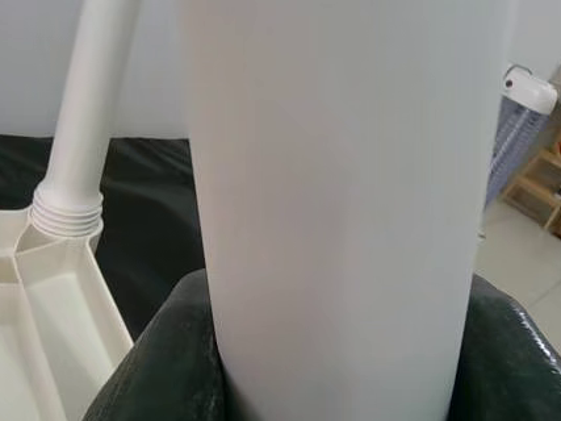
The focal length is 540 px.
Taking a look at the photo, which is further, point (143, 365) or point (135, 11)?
point (135, 11)

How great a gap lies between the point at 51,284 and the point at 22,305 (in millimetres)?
37

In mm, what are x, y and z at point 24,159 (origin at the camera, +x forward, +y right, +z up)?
(498, -237, 46)

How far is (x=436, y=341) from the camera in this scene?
0.061 metres

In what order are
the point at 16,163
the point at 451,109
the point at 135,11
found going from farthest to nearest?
the point at 16,163 → the point at 135,11 → the point at 451,109

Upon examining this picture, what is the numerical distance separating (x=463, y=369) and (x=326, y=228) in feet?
0.089

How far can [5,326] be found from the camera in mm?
316

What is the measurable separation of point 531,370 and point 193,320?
1.62 inches

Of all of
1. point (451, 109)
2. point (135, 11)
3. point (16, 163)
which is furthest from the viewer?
point (16, 163)

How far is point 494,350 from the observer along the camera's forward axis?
6.3 centimetres

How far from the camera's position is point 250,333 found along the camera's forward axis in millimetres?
61

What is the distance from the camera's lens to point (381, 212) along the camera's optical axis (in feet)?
0.182

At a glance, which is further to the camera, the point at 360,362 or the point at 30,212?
the point at 30,212

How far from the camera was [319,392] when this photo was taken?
60mm

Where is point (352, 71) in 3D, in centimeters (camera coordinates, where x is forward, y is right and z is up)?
(5.4, 0.7, 1.4)

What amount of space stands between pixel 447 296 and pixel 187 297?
0.114ft

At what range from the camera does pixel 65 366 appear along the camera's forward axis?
0.309 m

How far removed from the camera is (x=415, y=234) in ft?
0.186

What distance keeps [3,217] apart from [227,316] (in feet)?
1.169

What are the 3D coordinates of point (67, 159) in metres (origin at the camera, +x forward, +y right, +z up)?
(0.359, -0.141, 0.033)

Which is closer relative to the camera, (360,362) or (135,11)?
(360,362)

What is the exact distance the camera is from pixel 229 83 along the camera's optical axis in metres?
0.057
